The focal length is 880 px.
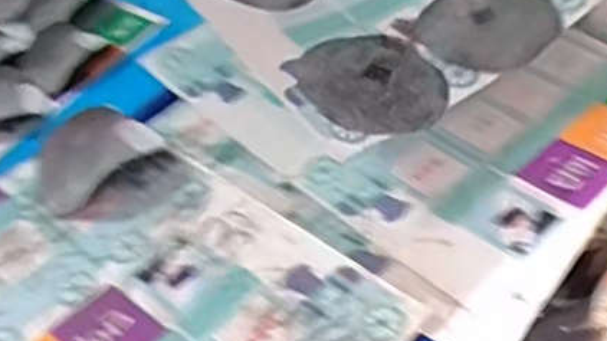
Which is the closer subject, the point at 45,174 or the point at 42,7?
the point at 45,174

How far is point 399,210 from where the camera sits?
88.3 centimetres

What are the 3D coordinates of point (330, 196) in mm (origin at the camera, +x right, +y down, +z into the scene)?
(28, 27, 913)

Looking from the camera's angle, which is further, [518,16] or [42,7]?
[42,7]

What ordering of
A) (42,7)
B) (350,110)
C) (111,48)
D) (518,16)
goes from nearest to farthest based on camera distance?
(350,110) → (518,16) → (111,48) → (42,7)

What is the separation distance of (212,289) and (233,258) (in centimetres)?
4.4

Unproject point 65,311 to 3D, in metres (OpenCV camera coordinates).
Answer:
(-0.223, 0.132, 0.831)

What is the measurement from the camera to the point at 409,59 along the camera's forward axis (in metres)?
0.924

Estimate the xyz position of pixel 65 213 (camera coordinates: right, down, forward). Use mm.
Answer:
(-243, 44, 907)

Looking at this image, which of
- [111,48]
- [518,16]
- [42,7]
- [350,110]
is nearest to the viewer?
[350,110]

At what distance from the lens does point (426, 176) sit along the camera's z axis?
0.917 meters

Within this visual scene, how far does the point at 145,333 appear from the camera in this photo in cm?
80.8

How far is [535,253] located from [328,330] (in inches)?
8.12

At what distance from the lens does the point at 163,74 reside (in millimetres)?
1084

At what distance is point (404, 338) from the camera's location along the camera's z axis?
0.754m

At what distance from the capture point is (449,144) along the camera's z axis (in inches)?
35.05

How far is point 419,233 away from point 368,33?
0.770ft

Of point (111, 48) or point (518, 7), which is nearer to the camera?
point (518, 7)

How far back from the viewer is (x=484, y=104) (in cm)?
97.0

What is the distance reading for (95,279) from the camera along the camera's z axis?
0.853m

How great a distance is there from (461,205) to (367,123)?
0.413 feet

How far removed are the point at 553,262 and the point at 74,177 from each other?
0.485 meters

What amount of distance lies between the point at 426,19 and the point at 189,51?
302 millimetres
